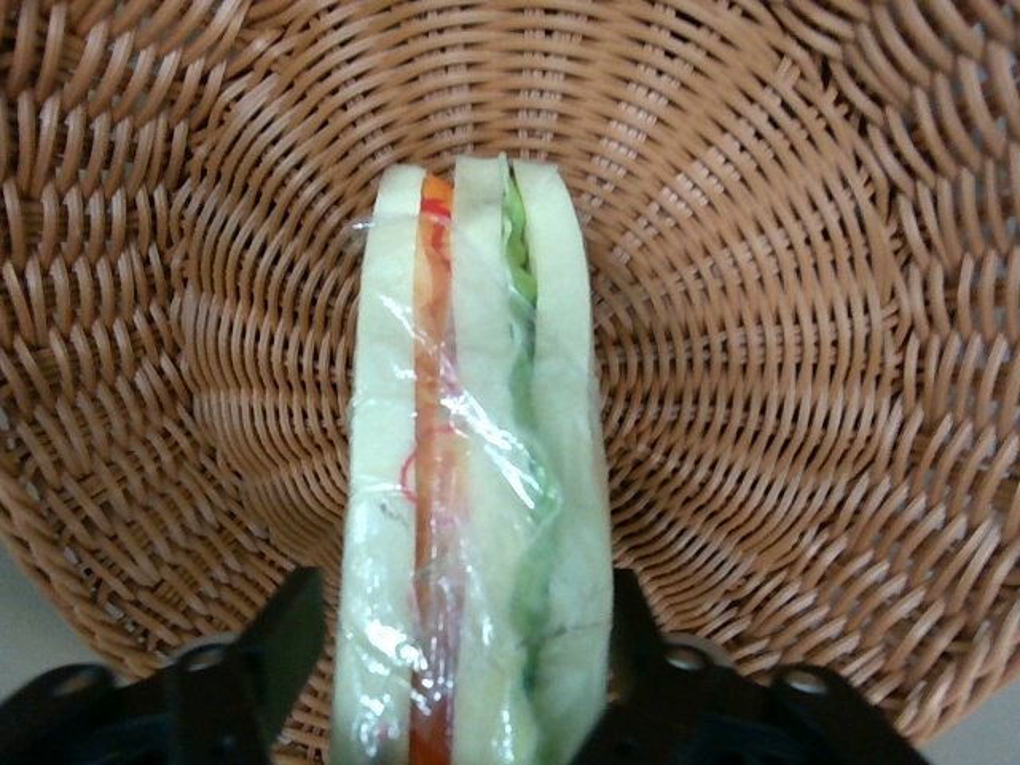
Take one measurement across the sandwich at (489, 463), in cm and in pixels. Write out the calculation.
Actual size ≈ 4.9 cm
Edges: (349, 455), (604, 471)
Size in the image = √((604 - 349)² + (471 - 455)²) = 256 px
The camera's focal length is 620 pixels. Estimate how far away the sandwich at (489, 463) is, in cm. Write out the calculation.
Distance = focal length · actual size / size in the image = 620 · 4.9 / 256 = 11.9 cm
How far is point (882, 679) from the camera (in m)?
0.168
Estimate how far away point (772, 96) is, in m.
0.156
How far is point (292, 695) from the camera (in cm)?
13.2
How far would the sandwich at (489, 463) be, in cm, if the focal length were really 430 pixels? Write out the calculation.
Distance = focal length · actual size / size in the image = 430 · 4.9 / 256 = 8.2 cm
